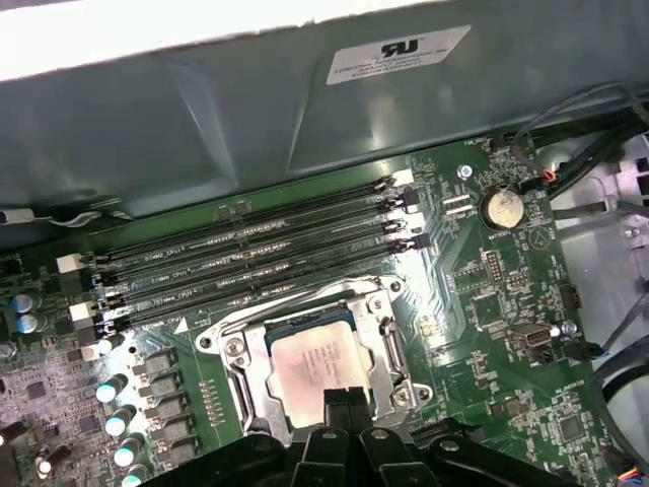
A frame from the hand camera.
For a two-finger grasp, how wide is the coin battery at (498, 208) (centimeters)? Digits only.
2
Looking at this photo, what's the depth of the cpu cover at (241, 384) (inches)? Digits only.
7
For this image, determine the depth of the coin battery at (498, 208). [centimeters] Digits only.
20
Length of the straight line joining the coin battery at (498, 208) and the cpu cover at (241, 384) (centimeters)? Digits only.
15
